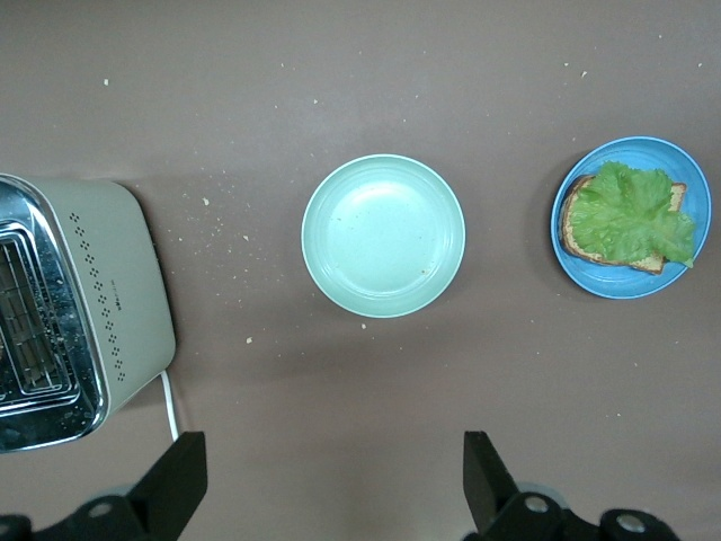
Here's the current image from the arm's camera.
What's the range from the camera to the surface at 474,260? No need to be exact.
558 mm.
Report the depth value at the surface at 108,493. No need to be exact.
605 mm.
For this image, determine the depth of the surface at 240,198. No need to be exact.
539 mm.
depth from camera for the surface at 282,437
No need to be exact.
596 mm.
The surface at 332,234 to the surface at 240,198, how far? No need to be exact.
122 mm.
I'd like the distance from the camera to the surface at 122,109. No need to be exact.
518 mm.
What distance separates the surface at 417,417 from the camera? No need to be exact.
594 mm.
